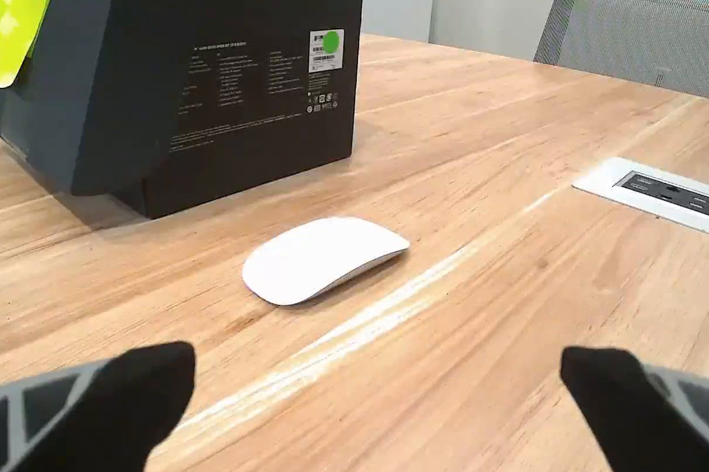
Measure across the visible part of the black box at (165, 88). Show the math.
Actual size ≈ 27.1 cm
Edge pixels: (20, 68), (353, 115)
Apparent size = √((353 − 20)² + (115 − 68)²) = 336 px
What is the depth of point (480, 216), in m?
0.441
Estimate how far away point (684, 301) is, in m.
0.346
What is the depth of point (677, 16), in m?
1.017
